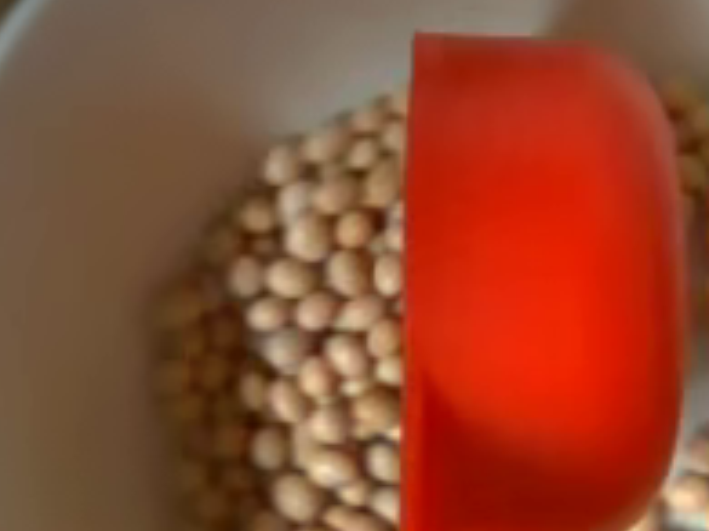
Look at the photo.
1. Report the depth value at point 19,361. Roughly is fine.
15 centimeters
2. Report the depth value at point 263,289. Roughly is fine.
19 centimeters
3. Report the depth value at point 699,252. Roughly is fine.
18 centimeters
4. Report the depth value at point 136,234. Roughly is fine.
17 centimeters
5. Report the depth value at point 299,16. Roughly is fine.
16 centimeters
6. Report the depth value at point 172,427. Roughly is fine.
18 centimeters
